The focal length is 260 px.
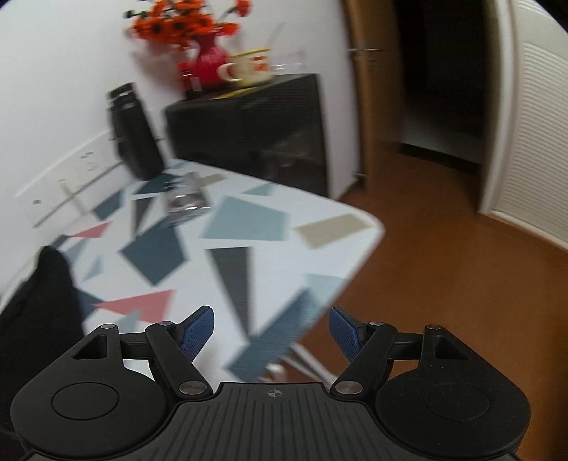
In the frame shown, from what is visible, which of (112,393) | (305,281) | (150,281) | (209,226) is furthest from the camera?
(209,226)

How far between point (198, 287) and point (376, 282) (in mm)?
965

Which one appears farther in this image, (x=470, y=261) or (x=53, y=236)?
(x=470, y=261)

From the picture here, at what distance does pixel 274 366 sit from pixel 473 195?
1.843 meters

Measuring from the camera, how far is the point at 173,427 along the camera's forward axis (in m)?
0.042

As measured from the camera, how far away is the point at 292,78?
1.717ft

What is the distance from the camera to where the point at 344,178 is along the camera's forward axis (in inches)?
58.36

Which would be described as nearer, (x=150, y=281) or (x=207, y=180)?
(x=150, y=281)

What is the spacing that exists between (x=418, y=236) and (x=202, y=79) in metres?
1.213

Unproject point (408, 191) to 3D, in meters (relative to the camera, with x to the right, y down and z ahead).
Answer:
(0.895, -0.365, 1.526)

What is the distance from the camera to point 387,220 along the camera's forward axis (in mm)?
1365

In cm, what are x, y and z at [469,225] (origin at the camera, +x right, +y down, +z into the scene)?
(114.0, -12.8, 120.5)

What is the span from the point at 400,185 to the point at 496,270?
84.2cm

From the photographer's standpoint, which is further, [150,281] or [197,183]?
[197,183]

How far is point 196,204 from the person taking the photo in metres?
0.429

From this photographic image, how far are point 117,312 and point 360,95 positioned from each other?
147.3cm

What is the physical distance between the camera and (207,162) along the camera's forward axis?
600 mm

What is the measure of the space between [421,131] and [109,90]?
8.029 feet

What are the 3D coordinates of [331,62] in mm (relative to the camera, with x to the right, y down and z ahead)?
(301, -893, 1039)

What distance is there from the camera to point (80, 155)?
506 millimetres

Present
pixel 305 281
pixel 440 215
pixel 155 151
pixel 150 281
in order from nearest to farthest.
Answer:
pixel 305 281
pixel 150 281
pixel 155 151
pixel 440 215

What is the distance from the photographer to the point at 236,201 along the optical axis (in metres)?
0.433

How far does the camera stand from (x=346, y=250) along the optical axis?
306 mm
